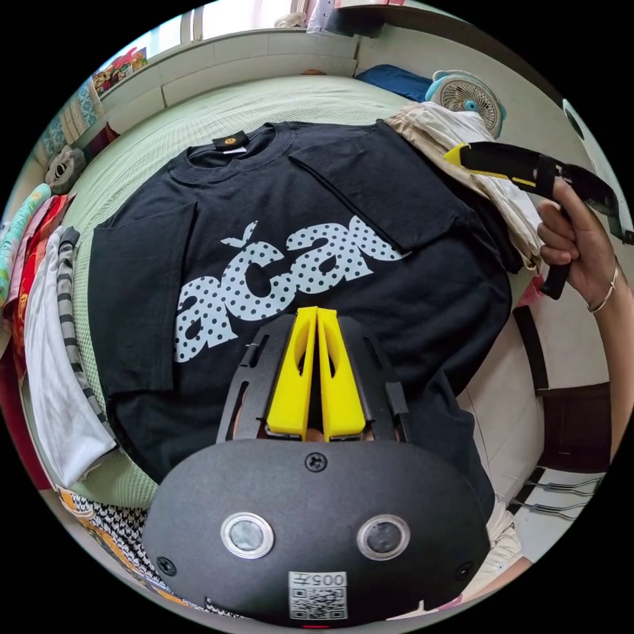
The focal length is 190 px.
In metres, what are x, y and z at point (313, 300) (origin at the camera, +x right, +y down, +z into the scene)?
(-0.006, -0.018, 0.162)

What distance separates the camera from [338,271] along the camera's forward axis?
0.170m

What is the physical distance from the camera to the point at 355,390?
7.5 centimetres

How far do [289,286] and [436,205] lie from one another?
9.46 inches

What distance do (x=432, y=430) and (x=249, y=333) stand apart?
18.9 cm

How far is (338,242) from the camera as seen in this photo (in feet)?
0.583

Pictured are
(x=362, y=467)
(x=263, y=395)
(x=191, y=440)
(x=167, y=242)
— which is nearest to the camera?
(x=362, y=467)

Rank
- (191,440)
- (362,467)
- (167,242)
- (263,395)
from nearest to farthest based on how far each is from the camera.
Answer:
(362,467) < (263,395) < (191,440) < (167,242)

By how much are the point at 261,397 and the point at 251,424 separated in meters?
0.012

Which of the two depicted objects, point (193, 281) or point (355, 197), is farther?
point (355, 197)

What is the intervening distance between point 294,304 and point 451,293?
6.72 inches

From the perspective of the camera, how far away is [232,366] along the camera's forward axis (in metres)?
0.146

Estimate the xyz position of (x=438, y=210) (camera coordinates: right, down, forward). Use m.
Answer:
(0.165, -0.155, 0.202)

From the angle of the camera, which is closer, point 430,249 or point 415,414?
point 415,414

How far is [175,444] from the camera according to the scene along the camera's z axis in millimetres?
124

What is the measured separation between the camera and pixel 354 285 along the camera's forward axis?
16.8 centimetres

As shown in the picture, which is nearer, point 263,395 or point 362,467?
point 362,467

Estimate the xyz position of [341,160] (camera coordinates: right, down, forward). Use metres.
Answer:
(0.029, -0.227, 0.204)

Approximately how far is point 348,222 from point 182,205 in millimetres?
213

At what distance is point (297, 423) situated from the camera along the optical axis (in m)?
0.063

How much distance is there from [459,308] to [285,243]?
20.0 cm

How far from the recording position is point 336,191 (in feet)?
0.634

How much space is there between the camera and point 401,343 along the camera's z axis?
0.160 meters
